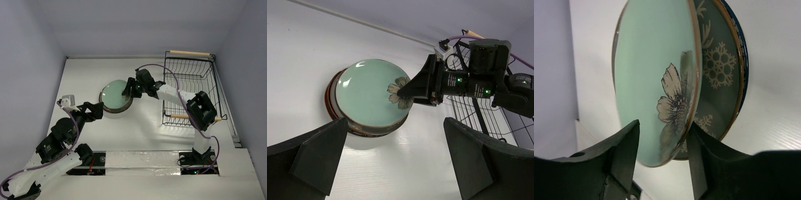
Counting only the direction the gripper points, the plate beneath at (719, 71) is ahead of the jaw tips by 3.3 cm.
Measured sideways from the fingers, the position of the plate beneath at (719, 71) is 5.1 cm to the right.
